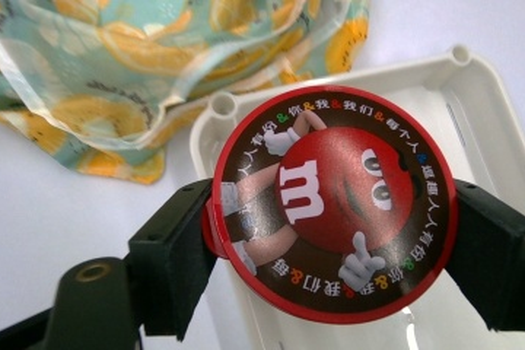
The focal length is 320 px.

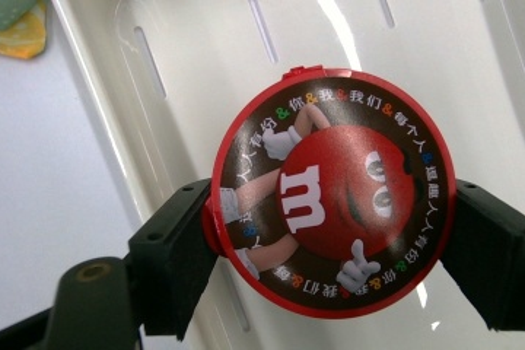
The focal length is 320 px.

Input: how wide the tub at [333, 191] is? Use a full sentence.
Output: A grasp on the tub at [333, 191] requires a jaw opening of about 6 centimetres.
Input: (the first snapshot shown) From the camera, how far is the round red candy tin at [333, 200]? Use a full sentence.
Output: The camera is separated from the round red candy tin at [333, 200] by 8 centimetres.
